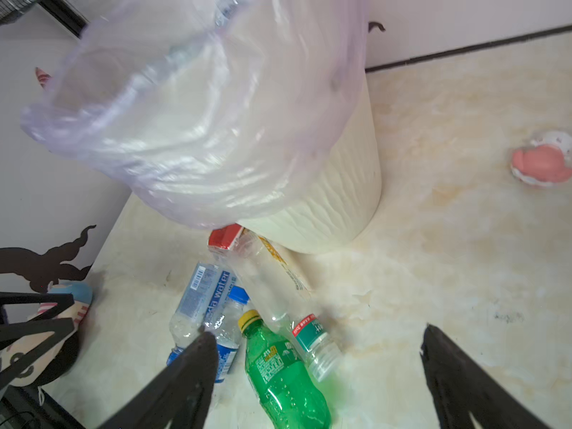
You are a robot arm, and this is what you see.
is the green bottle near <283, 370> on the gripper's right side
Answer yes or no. no
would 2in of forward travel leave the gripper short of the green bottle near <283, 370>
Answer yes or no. yes
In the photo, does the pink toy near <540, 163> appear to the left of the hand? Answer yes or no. no
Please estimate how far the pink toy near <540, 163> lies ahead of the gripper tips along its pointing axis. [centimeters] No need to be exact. about 22cm
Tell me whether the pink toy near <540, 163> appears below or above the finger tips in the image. above
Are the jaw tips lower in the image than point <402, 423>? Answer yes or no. no
